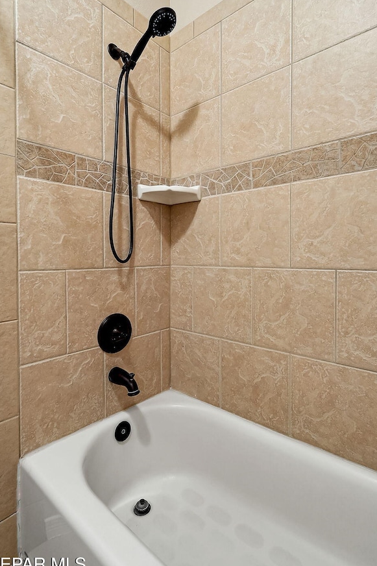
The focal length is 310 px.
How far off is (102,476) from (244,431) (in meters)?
0.57

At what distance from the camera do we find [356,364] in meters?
0.99

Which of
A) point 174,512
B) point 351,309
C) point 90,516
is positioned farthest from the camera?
point 174,512

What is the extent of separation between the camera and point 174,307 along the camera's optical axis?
155 centimetres

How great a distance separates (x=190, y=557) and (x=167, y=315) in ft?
3.01

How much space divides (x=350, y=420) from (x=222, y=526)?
0.61 metres

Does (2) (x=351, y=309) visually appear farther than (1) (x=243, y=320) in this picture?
No

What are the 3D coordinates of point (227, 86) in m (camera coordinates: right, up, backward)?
(0.16, 0.82, -1.28)

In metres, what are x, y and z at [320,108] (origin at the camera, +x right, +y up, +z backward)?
(0.44, 0.59, -1.03)

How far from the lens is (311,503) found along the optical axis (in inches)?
40.8

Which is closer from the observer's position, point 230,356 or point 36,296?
point 36,296

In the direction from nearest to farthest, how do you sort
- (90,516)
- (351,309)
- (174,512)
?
(90,516), (351,309), (174,512)

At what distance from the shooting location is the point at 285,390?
1.16 m

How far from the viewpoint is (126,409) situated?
137 cm

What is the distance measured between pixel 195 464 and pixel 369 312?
96 cm

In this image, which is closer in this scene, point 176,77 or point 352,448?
point 352,448

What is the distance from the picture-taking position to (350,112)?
0.97 metres

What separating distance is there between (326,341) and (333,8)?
109cm

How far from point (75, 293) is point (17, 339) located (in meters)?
0.25

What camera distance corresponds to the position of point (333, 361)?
1.04 metres

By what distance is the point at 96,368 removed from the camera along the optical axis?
1.25 meters

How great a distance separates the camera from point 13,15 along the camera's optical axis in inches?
38.4

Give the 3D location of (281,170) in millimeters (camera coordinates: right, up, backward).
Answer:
(343, 414, -1131)
